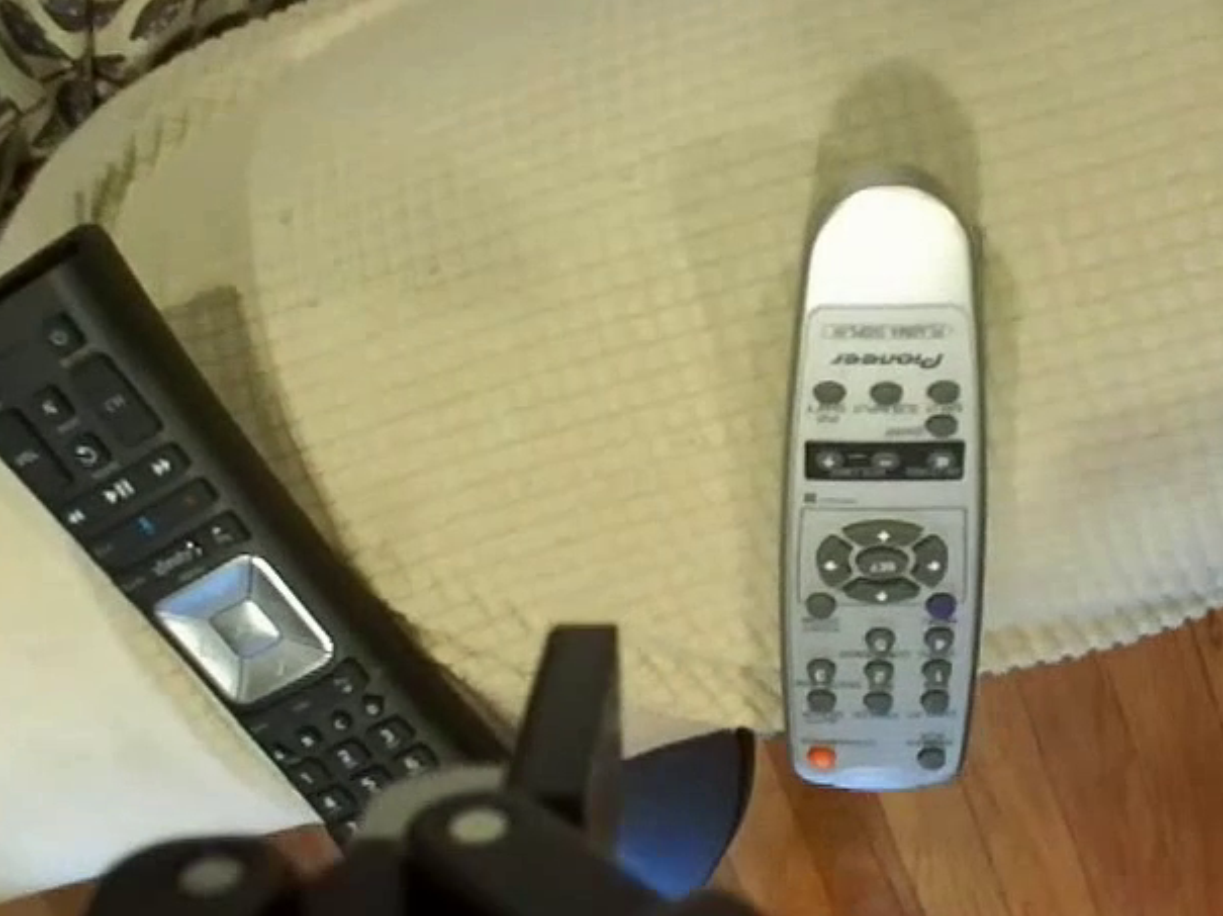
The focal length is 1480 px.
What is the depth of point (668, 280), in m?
0.34
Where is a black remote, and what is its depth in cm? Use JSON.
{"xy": [205, 530], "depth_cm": 33.8}
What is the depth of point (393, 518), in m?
0.36
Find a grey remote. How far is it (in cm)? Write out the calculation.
Position in the image: (884, 488)
Edges: (787, 489), (983, 489)
Size in the image = 983 − 787 = 196 px
Real size ≈ 4.4 cm
Depth = focal length × real size / size in the image = 1480 × 4.4 / 196 = 33.2 cm
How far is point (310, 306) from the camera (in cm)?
36.2
